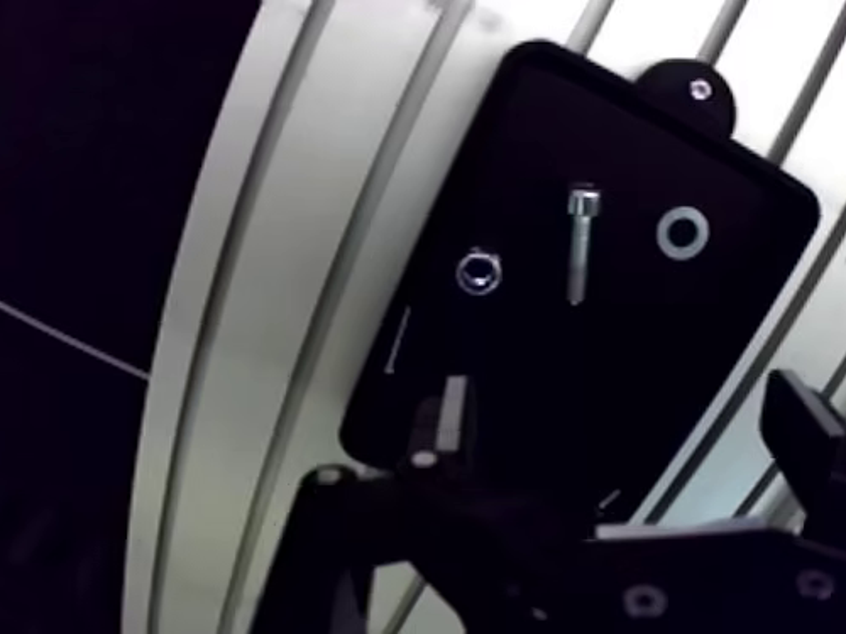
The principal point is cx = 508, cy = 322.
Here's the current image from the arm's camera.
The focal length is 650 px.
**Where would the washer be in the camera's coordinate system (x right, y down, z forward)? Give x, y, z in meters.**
(0.074, -0.038, 0.267)

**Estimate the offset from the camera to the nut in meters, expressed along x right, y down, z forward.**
(-0.012, -0.021, 0.266)

